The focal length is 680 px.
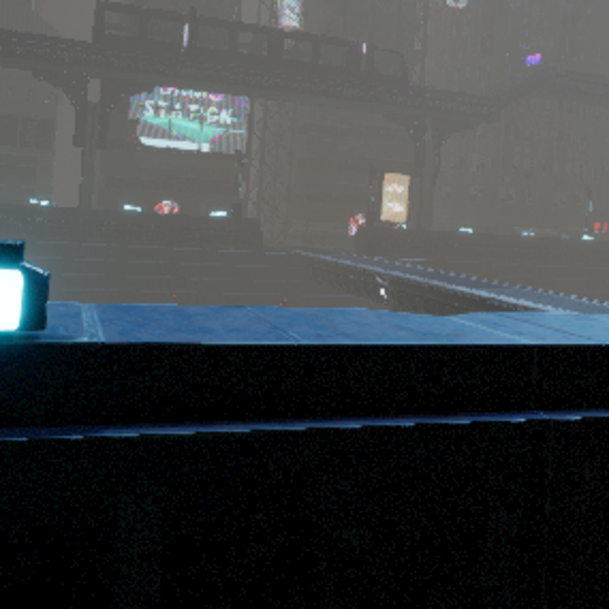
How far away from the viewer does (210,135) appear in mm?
54100

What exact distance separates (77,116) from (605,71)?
51.0 m

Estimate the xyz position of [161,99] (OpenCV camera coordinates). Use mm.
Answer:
(-11396, -16460, 52323)

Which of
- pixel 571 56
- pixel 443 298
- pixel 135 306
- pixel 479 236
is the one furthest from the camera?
pixel 571 56

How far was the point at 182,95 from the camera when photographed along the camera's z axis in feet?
173

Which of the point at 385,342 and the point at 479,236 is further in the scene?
the point at 479,236

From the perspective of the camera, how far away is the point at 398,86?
4856 centimetres

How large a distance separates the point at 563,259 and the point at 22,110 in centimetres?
4534

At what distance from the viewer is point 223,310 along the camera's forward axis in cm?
421

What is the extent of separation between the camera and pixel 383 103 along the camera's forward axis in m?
48.7

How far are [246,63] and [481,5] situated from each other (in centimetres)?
3206

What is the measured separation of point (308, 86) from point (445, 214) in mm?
29338

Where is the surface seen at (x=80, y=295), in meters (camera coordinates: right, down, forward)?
(-13.95, -0.77, 42.74)

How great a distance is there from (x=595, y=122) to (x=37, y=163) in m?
53.0

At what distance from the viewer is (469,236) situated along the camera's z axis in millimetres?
52552

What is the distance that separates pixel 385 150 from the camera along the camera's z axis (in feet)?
196

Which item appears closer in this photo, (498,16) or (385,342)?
(385,342)

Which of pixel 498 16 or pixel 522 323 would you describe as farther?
pixel 498 16

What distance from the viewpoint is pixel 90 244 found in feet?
139

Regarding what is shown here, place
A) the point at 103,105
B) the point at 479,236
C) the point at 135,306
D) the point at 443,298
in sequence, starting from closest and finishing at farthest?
1. the point at 135,306
2. the point at 443,298
3. the point at 103,105
4. the point at 479,236

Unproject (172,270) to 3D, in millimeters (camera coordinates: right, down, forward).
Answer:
(-8588, -2450, 44400)

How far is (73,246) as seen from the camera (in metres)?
42.1

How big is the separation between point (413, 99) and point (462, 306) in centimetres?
2444
